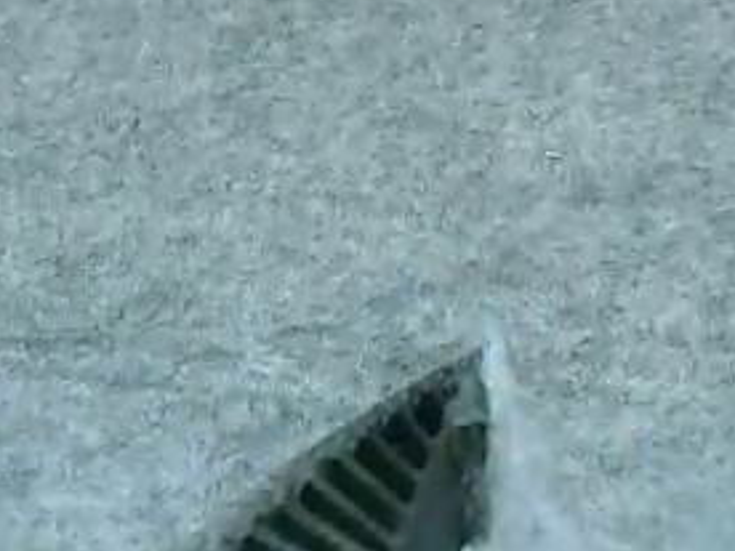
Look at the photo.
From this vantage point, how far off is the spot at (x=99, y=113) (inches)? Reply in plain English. The spot at (x=99, y=113) sits about 10.0 inches away.
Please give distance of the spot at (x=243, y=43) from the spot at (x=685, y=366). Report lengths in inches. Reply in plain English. ~4.5 inches
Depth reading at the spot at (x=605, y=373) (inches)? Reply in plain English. That's 8.0 inches.
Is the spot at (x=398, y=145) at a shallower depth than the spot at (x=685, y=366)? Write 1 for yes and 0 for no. 0
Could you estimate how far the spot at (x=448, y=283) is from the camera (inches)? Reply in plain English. Maybe 8.6 inches.
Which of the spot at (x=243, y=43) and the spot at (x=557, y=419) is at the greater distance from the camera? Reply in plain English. The spot at (x=243, y=43).
